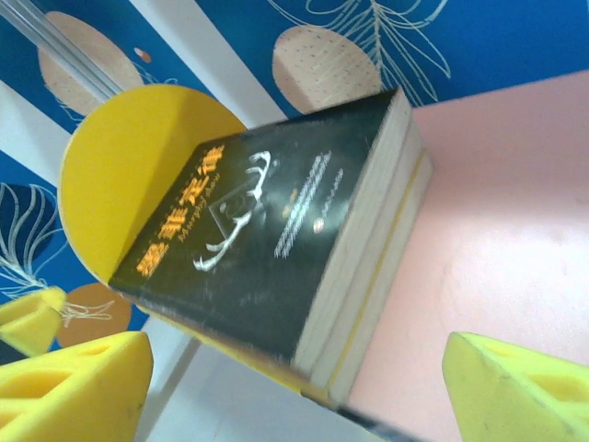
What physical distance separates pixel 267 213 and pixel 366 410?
0.107m

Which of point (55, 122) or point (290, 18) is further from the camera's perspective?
point (55, 122)

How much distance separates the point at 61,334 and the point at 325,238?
80.9 cm

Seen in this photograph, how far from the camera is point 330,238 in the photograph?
0.518ft

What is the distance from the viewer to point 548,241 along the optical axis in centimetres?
14.3

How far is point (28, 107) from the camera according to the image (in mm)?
709

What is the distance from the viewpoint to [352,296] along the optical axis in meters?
0.160

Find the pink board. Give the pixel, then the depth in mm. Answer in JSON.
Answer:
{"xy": [497, 212], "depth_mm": 165}

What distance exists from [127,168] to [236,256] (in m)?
0.155

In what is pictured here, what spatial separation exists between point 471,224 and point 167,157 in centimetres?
24.9

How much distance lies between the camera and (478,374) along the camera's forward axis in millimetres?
78

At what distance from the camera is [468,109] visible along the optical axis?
0.219 meters

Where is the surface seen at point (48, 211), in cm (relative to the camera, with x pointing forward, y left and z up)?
(73.4, 50.0, 2.0)

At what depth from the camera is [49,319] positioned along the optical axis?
0.277 meters

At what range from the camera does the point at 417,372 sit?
144mm

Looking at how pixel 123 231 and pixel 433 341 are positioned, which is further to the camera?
pixel 123 231

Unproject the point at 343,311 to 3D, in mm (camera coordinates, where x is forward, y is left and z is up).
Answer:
(156, -22, -39)
